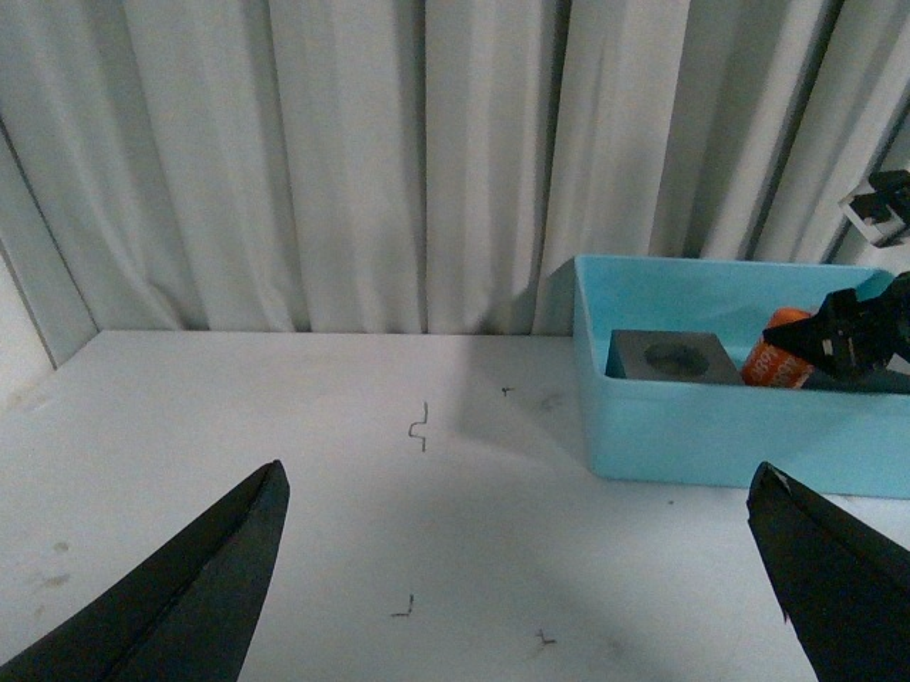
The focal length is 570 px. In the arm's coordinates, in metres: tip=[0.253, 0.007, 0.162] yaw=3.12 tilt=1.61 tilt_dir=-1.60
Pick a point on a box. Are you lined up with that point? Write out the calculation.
Box: pixel (677, 432)
Going straight down, the gripper lands: below the picture
Offset right in the picture ~ 0.162 m
Offset up in the picture ~ 0.264 m
Picture right, in the arm's axes = (cos(yaw), sin(yaw)) = (cos(3.12), sin(3.12)) = (-1.000, 0.022)
Picture up, in the arm's axes = (-sin(yaw), cos(yaw)) = (-0.022, -1.000)
Move = offset right * picture right + offset up * picture up = 0.162 * (-1.000, 0.022) + 0.264 * (-0.022, -1.000) = (-0.168, -0.260) m
Target = tip + move = (0.253, 0.007) + (-0.168, -0.260) = (0.085, -0.253) m
Distance to move = sqrt((-0.168)**2 + (-0.260)**2) = 0.310 m
Lined up (within 0.02 m)? 0.310 >= 0.02, so no
